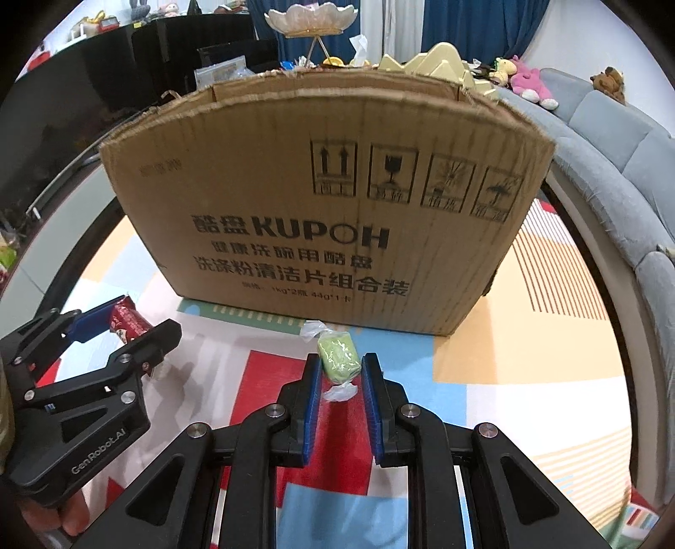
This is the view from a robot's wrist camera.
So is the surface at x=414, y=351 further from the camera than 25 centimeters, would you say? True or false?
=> False
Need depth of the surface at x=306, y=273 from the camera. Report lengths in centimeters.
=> Approx. 14.1 centimeters
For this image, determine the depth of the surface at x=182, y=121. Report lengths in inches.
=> Approx. 2.9 inches
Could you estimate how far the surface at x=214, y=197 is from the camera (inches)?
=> Approx. 4.2 inches
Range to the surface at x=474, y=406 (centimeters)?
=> Approx. 15.0 centimeters
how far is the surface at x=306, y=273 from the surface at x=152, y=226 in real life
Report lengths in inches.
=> Approx. 4.1 inches
